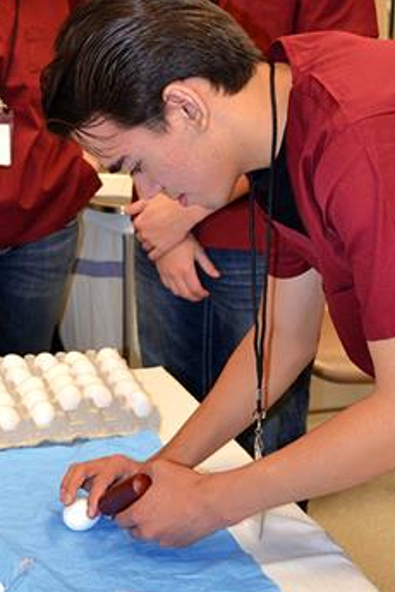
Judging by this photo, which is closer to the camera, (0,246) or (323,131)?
(323,131)

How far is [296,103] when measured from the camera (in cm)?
109

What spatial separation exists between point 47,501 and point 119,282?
1.38m

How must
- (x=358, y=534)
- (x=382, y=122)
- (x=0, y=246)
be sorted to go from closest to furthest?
1. (x=382, y=122)
2. (x=0, y=246)
3. (x=358, y=534)

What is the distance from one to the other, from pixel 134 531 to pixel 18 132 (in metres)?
0.97

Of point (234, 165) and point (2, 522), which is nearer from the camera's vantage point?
point (234, 165)

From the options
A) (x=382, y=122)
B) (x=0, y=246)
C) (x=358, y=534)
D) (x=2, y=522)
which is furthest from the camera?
(x=358, y=534)

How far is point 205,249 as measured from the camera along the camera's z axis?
1878mm

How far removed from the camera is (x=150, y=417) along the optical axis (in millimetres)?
1624

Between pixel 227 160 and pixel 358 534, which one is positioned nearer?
pixel 227 160

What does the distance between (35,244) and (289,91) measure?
1.12 m

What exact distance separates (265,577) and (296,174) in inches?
16.9

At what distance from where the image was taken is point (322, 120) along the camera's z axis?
1064 millimetres

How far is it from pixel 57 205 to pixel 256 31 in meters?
0.51

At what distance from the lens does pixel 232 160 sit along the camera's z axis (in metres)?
1.12

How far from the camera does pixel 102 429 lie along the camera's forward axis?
1601 millimetres

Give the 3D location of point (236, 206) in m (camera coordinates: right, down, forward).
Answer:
(0.06, -0.13, 1.83)

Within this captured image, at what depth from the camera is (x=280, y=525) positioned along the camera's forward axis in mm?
1385

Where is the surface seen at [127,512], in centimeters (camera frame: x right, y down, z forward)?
(-7, 23, 132)

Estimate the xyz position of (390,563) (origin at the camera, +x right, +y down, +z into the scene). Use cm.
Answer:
(40, 56, 261)

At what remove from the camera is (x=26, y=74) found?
6.86 ft

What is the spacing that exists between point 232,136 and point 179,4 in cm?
13

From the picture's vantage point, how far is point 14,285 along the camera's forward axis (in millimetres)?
2174
